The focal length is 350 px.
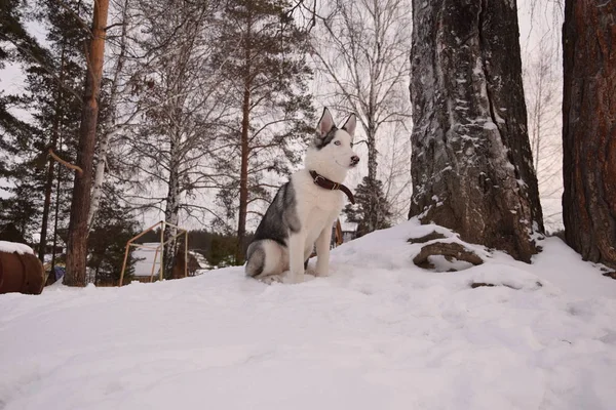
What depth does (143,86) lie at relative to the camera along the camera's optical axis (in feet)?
33.0

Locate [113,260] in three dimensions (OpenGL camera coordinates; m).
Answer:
(-9.10, -2.62, -16.52)

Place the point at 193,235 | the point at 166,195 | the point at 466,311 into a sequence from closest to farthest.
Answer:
the point at 466,311 → the point at 166,195 → the point at 193,235

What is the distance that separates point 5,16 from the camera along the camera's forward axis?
37.9 ft

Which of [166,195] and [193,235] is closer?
[166,195]

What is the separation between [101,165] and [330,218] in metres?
8.70

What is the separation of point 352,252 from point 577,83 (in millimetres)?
2702

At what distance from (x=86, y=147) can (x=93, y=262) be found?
35.1ft

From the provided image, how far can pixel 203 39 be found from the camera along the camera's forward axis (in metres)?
11.2

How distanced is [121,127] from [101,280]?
37.9 feet

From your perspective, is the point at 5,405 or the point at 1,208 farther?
the point at 1,208

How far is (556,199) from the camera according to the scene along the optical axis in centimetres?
1048

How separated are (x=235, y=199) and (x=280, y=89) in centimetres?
456

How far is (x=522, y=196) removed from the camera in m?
3.38

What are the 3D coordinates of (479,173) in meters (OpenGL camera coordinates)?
(1.65, 0.30, -3.38)

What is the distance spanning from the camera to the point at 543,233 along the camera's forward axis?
11.4 ft

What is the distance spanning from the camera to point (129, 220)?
15297mm

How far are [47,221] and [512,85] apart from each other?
21.0 m

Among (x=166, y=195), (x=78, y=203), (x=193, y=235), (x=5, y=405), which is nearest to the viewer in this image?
(x=5, y=405)

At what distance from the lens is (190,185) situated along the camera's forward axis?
491 inches

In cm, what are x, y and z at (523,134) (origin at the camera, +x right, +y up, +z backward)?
(219, 72, -360)

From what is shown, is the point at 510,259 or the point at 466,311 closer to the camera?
the point at 466,311

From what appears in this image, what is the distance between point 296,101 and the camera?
46.4 feet
